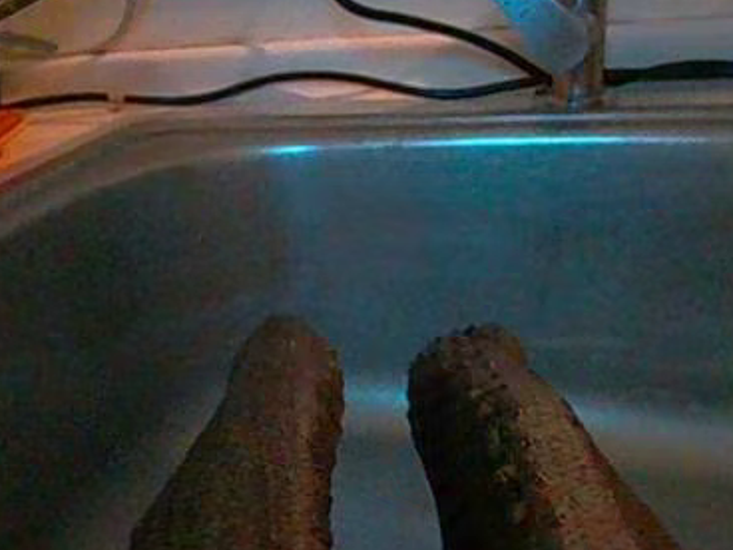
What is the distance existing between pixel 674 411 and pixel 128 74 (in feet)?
1.233

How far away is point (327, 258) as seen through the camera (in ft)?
1.363

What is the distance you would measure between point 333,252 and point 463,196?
0.072 metres

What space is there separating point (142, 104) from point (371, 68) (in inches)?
5.95

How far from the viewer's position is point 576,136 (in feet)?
1.238

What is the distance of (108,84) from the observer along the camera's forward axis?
50.5 centimetres

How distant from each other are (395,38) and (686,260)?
20.1 centimetres

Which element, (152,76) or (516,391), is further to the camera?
(152,76)

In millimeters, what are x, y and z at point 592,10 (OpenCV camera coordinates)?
(109, -128, 391)

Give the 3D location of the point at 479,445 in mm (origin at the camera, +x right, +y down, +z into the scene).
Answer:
(11, 17, 78)

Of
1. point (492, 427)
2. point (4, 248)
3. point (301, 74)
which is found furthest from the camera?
point (301, 74)

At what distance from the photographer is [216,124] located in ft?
1.425

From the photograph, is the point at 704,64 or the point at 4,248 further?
the point at 704,64

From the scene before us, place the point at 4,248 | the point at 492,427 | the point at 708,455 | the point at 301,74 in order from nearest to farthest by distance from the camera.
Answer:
the point at 492,427
the point at 4,248
the point at 708,455
the point at 301,74

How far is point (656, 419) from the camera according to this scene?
400 millimetres

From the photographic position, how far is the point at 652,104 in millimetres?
388

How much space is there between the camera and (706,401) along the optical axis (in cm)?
39.3

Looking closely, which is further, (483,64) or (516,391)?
(483,64)

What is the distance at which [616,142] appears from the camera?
0.372m

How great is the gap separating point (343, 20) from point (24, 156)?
0.642 feet

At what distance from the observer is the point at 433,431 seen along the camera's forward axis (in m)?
0.088

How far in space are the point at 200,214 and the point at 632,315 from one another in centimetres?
22.0

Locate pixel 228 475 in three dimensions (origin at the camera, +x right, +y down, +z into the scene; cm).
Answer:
(-1.2, 1.7, 6.7)
